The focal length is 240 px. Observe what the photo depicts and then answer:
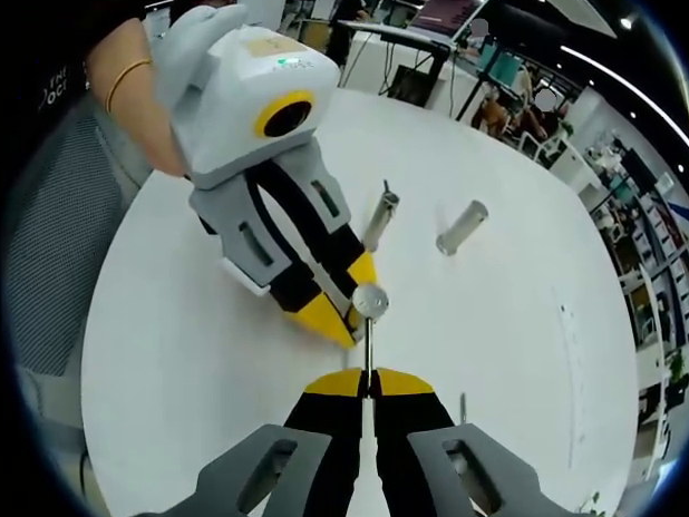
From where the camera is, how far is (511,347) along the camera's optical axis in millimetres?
188

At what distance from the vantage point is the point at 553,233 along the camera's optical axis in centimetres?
32.7

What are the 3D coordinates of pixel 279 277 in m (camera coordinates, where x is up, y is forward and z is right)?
(-0.010, 0.120, -0.034)

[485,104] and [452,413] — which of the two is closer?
[452,413]

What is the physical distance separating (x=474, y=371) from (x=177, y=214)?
1.048 ft

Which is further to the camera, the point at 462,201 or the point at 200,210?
the point at 462,201

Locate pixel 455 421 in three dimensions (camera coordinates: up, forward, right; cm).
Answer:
(-13.4, 14.4, 8.9)

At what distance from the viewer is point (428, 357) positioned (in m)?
0.172

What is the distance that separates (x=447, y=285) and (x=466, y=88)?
6.506 feet

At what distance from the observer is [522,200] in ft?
1.142

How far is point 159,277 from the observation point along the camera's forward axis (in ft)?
0.521

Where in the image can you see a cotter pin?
[369, 349]

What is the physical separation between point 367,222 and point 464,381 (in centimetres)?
17.5

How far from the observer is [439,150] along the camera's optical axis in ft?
1.145

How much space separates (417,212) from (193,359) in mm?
258

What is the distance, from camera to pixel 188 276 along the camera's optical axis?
16.6cm

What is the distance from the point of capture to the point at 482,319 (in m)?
0.199

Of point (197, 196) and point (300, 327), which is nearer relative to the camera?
point (197, 196)
